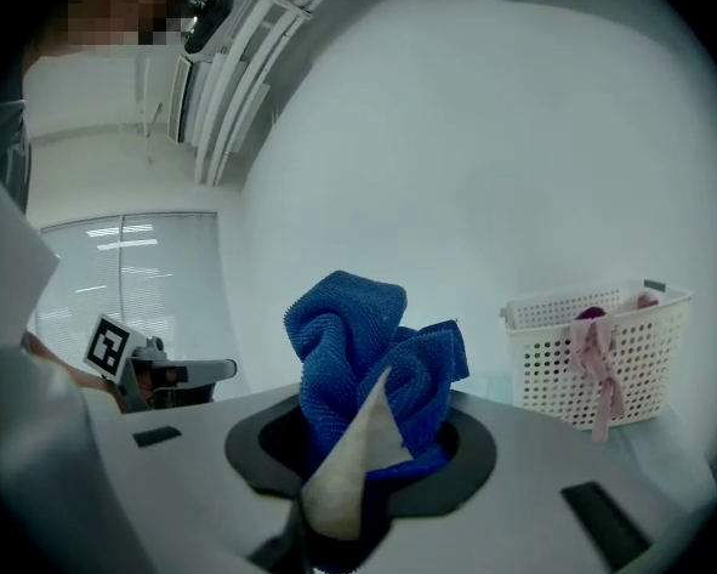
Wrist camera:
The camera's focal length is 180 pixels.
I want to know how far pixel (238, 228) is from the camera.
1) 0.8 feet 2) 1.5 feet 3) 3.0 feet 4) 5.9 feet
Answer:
4
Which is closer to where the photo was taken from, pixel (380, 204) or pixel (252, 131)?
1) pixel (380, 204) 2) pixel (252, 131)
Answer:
1
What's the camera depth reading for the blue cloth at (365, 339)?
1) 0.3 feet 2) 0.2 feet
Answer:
1
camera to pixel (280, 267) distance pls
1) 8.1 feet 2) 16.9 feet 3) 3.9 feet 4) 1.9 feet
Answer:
3
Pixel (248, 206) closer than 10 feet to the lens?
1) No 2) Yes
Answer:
2
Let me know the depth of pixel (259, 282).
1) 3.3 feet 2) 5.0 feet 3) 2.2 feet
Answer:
2
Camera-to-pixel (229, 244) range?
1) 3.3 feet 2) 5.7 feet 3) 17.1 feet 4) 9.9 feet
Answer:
2
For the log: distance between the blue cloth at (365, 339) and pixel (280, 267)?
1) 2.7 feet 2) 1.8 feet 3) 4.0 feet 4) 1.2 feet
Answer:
3
